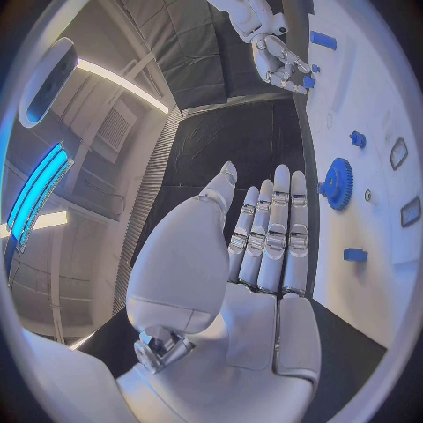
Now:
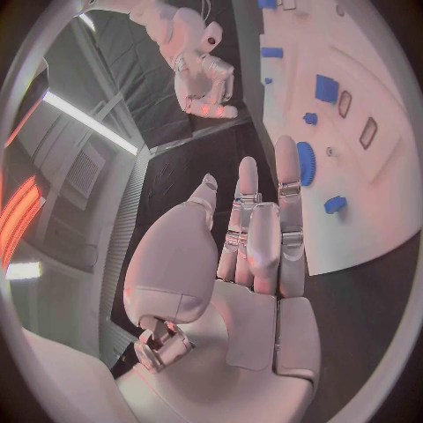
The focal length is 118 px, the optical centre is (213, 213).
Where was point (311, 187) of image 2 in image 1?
[340, 214]
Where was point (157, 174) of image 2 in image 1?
[187, 137]
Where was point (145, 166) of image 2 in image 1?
[176, 127]
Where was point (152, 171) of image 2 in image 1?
[182, 132]
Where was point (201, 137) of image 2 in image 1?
[236, 105]
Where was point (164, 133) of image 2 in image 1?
[197, 95]
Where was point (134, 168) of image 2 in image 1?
[165, 127]
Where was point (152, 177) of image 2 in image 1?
[182, 139]
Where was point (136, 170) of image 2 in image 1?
[167, 129]
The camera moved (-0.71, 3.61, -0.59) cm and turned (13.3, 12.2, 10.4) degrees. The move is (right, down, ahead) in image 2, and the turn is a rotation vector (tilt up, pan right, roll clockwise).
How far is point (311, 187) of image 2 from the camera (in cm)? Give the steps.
In image 1: (340, 214)
Lens distortion: too large to triangulate
Depth by eye ≈ 15.4 cm
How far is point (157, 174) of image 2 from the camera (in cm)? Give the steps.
In image 1: (187, 137)
Lens distortion: too large to triangulate
Depth by eye ≈ 117.5 cm
